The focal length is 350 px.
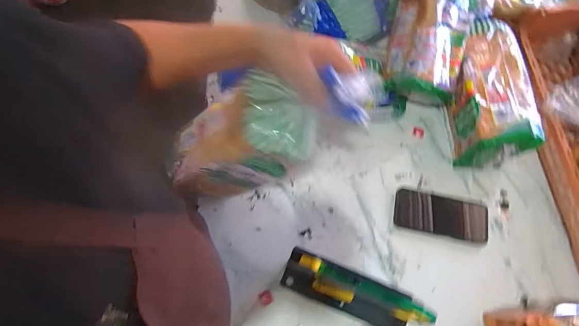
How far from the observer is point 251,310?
583 millimetres

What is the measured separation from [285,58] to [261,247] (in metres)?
0.348

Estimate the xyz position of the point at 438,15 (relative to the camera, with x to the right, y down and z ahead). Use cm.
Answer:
(26.9, -26.7, 63.8)

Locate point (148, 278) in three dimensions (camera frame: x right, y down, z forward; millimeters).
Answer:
(-103, 84, 257)

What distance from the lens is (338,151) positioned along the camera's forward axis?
27.14 inches

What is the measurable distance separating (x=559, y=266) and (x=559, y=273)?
0.041 feet

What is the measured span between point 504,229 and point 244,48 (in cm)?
56.5

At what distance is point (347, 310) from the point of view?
1.927ft

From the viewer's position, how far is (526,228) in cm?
65.1

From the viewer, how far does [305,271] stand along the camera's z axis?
0.606 meters

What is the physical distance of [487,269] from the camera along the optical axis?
0.616 m

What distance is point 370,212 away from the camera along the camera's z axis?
653mm

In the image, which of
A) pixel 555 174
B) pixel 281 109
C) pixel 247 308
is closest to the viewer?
pixel 281 109

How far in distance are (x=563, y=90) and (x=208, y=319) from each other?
0.747 metres

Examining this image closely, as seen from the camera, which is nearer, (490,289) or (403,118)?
(490,289)

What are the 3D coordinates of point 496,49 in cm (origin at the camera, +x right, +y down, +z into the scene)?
(39.0, -21.3, 66.5)

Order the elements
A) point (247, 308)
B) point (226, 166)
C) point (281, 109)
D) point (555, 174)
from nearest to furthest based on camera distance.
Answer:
point (281, 109), point (226, 166), point (247, 308), point (555, 174)

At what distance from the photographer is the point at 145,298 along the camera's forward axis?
0.251 meters

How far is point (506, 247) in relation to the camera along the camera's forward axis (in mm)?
633

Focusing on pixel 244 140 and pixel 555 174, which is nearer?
pixel 244 140

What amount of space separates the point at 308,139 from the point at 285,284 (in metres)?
0.293

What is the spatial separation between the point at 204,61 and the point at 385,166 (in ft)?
1.324

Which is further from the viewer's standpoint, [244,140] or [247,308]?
[247,308]
